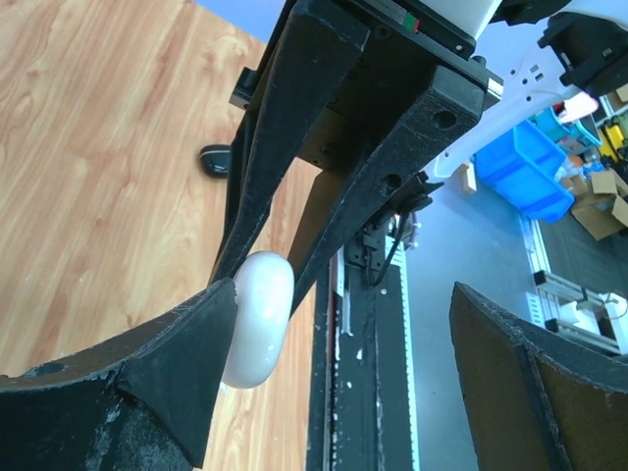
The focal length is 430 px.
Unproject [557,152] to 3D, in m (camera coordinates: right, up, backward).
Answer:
(0.600, 0.204, -0.999)

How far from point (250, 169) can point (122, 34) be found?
522 millimetres

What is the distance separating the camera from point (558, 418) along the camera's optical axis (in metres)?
0.070

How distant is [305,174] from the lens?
2.093ft

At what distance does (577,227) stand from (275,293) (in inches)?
148.18

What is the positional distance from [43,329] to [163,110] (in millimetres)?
294

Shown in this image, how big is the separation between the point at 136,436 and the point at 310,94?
104 mm

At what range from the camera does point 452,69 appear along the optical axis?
134 millimetres

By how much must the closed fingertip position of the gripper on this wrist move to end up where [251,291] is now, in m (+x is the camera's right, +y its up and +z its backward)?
(-0.033, -0.002, -0.010)

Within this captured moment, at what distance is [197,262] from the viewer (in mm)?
484

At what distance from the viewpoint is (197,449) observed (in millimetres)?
114

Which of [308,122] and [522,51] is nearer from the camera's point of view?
[308,122]

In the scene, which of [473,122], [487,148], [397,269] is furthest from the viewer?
[487,148]

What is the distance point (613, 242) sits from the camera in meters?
3.562

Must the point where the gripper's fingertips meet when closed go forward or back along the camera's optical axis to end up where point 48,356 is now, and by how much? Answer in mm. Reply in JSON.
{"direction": "forward", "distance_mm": 225}

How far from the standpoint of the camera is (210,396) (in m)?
0.125

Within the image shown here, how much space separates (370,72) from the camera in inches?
5.65

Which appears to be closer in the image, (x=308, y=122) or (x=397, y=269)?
(x=308, y=122)

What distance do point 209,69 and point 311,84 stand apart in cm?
54.5

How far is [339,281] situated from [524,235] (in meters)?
0.576

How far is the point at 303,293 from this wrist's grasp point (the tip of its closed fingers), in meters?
0.035

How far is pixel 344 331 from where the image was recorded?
552 mm

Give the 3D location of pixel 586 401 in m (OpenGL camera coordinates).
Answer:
(0.042, -0.026, -0.062)

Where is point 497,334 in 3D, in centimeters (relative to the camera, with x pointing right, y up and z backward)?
(4.4, -2.4, -9.9)

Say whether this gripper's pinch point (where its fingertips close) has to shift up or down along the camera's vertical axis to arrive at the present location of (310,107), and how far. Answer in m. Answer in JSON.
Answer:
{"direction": "up", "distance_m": 0.060}

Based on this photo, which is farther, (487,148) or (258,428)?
(487,148)

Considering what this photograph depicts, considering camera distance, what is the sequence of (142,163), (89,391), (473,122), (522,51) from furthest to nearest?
(142,163), (522,51), (473,122), (89,391)
